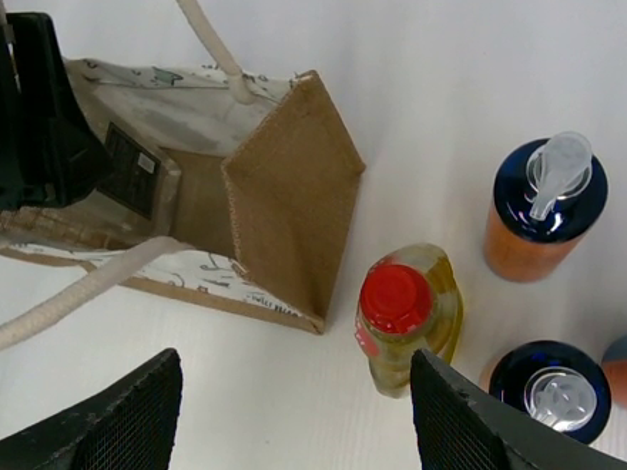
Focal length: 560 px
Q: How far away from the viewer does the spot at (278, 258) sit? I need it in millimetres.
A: 345mm
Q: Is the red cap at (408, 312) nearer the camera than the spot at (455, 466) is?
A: nope
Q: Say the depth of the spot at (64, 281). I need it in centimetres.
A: 50.4cm
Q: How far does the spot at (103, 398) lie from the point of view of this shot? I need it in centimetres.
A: 10.4cm
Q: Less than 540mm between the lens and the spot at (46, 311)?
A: yep
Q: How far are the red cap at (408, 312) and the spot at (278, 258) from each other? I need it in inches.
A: 5.4in
